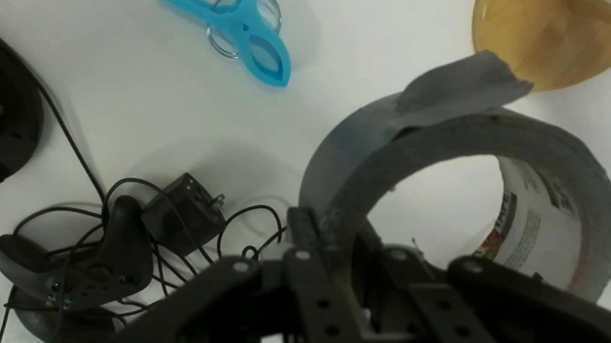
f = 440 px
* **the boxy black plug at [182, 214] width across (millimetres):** 67
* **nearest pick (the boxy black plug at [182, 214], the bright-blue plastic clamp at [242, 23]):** bright-blue plastic clamp
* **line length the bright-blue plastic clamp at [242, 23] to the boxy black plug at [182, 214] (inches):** 6.6
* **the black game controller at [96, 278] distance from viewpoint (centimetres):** 42.3
